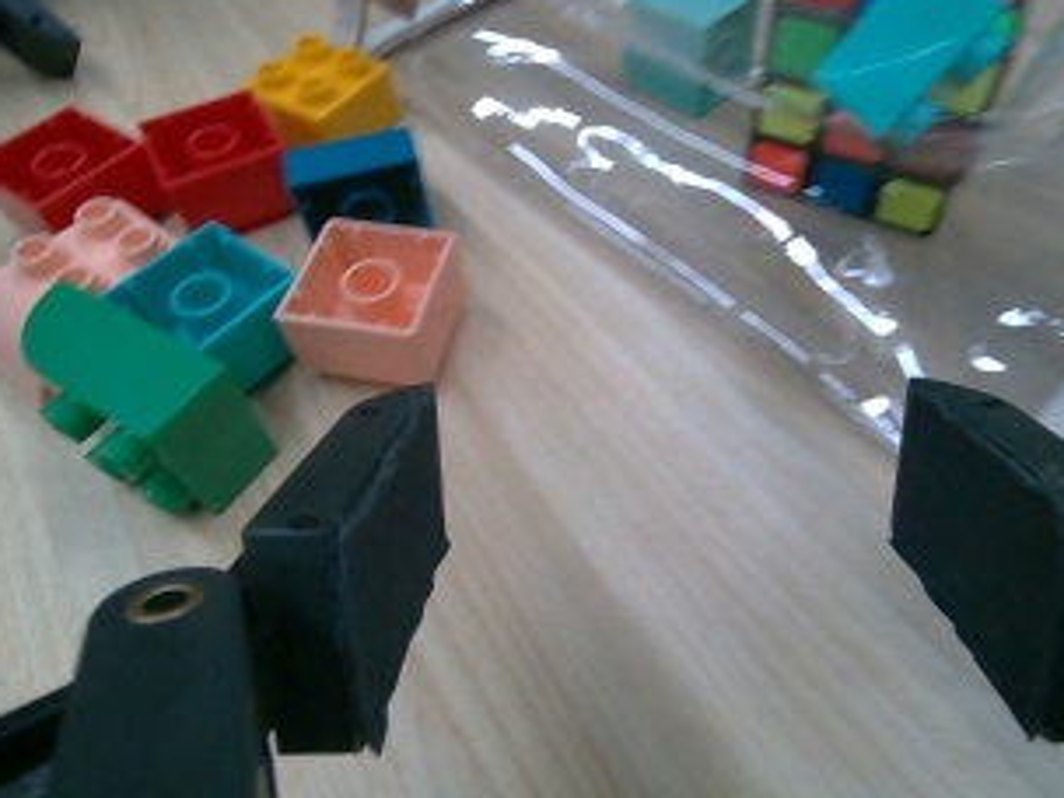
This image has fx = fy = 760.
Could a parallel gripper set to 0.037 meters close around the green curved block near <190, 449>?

yes

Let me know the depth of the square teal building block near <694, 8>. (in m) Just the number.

0.223

